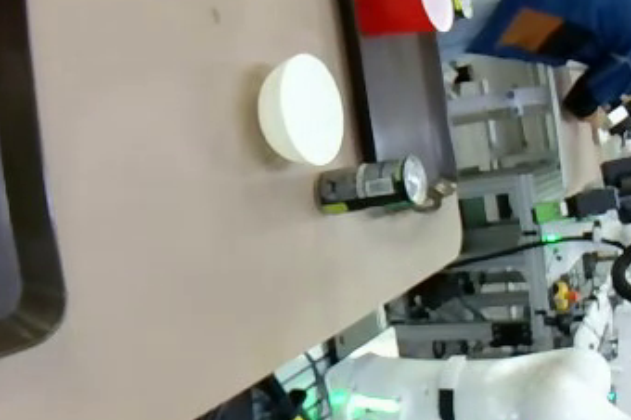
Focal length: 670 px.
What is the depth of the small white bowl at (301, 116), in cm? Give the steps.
Physical size: about 10.5 cm
Edges: (295, 56), (305, 162)
Size in pixels = sqrt((305 - 295)^2 + (162 - 56)^2) = 106 px
Depth = focal length * physical size / size in pixels = 670 * 10.5 / 106 = 66.4 cm
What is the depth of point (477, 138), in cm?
271.6
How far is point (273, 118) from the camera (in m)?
0.629
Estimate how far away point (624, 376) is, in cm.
243.0
